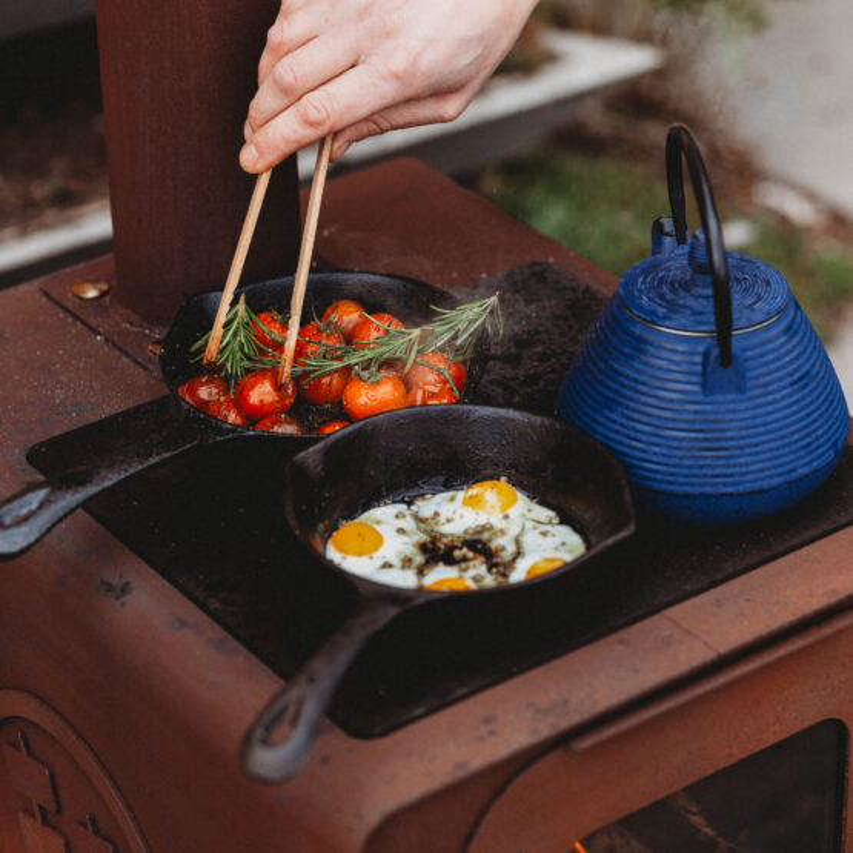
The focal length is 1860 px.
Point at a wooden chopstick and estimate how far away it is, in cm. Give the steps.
Pixel: (306, 257)
Endpoints: (282, 383), (331, 134)
Apparent size = √((331 - 282)² + (383 - 134)²) = 254 px
True size ≈ 14.2 cm
Distance = focal length · true size / apparent size = 1860 · 14.2 / 254 = 104.0 cm
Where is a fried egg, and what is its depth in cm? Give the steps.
Pixel: (455, 541)
Endpoints: (326, 547), (578, 535)
Apparent size = √((578 - 326)² + (547 - 535)²) = 252 px
True size ≈ 13.0 cm
Distance = focal length · true size / apparent size = 1860 · 13.0 / 252 = 96.0 cm
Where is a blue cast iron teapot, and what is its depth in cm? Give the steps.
Pixel: (707, 374)
Endpoints: (670, 128), (747, 518)
Apparent size = √((747 - 670)² + (518 - 128)²) = 398 px
True size ≈ 20.8 cm
Distance = focal length · true size / apparent size = 1860 · 20.8 / 398 = 97.2 cm
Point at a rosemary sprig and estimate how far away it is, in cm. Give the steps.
Pixel: (414, 343)
Endpoints: (294, 372), (500, 318)
Apparent size = √((500 - 294)² + (372 - 318)²) = 213 px
True size ≈ 12.2 cm
Distance = focal length · true size / apparent size = 1860 · 12.2 / 213 = 106.5 cm
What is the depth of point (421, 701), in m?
0.896
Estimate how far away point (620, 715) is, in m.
0.922
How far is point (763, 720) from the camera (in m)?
0.979
